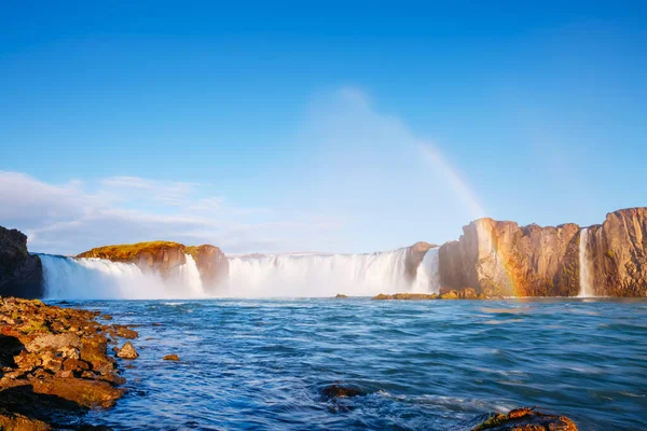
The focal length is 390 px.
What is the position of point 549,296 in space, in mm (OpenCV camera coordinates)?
(39619, 14278, 68750)

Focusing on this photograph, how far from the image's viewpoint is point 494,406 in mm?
8781

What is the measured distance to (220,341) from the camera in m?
18.7

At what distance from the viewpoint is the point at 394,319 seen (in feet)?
97.4

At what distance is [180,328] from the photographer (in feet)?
78.2

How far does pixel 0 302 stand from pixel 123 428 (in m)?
18.9

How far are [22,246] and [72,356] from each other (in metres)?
55.3

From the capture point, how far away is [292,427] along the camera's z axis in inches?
288

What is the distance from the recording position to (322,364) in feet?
43.4

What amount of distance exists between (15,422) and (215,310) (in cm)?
3546

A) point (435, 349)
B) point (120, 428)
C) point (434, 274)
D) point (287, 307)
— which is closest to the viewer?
point (120, 428)

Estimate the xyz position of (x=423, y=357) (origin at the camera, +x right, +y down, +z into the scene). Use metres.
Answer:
(3.76, 5.34, 14.77)

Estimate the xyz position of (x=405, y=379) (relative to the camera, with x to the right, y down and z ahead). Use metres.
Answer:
(2.38, 4.74, 11.30)

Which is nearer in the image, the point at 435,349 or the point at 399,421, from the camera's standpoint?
the point at 399,421

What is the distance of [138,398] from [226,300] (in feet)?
195

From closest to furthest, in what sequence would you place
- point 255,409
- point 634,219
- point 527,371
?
point 255,409 → point 527,371 → point 634,219

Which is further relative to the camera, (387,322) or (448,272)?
(448,272)

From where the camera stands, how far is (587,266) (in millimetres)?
68188

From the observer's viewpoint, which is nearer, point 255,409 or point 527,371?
point 255,409

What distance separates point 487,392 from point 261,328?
1658cm

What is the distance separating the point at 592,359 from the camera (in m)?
14.3

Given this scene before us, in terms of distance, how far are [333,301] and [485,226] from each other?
33.7 meters

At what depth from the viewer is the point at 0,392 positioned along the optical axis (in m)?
7.00
